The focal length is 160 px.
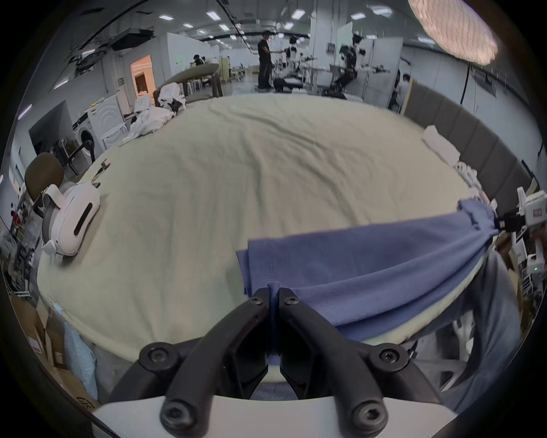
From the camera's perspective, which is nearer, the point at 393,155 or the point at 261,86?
the point at 393,155

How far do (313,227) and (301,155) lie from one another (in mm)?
173

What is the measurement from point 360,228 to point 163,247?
24.5cm

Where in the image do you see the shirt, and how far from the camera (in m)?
[369,266], 0.149 m

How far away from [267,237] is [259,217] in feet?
0.11

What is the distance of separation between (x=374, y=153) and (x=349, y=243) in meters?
0.32

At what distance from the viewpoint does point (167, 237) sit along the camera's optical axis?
0.18 metres

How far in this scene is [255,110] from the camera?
20.13 inches

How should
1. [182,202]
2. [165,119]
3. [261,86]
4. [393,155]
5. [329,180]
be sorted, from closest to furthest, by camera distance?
[182,202]
[329,180]
[393,155]
[165,119]
[261,86]

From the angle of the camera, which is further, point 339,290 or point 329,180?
point 329,180

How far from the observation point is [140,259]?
0.16 m

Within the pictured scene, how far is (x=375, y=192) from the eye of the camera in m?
0.25

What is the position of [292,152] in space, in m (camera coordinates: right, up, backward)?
(0.037, 0.135, -0.309)

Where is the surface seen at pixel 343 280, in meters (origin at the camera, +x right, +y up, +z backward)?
(0.068, -0.059, -0.141)

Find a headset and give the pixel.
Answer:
(69,218)

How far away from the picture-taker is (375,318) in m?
0.12

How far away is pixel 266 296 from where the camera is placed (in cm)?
9.4

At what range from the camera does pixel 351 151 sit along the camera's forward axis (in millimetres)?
331

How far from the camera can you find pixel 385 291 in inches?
4.82
